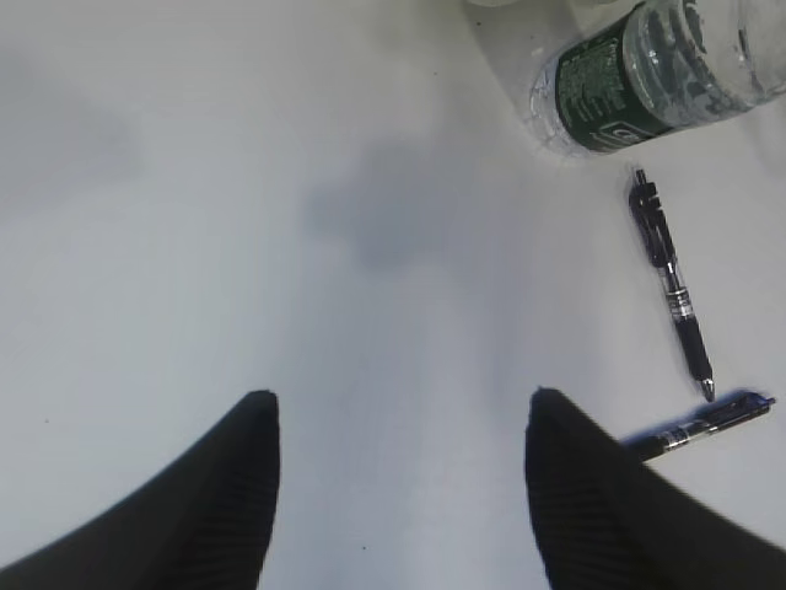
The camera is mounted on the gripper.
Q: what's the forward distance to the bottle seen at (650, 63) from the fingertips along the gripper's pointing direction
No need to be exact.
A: 0.17 m.
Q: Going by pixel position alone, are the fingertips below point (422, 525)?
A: No.
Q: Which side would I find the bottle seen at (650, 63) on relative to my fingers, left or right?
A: Right.
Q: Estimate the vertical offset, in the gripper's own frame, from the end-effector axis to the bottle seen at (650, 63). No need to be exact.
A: 0.06 m up.
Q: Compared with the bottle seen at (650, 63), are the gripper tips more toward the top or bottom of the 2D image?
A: Bottom.
